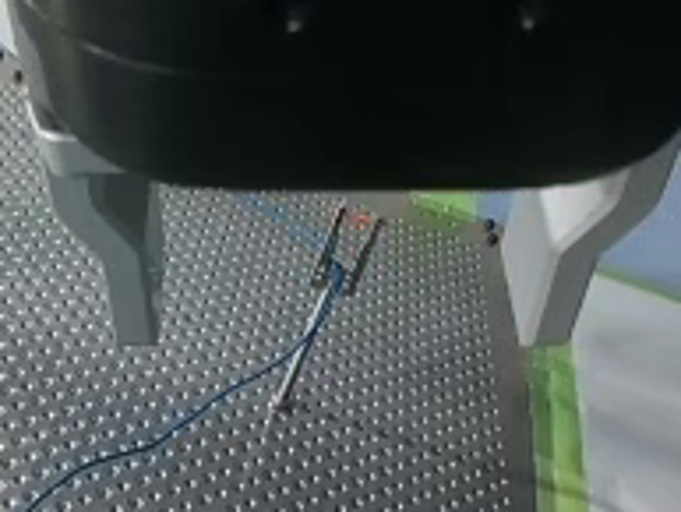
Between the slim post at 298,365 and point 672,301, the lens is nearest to the slim post at 298,365.
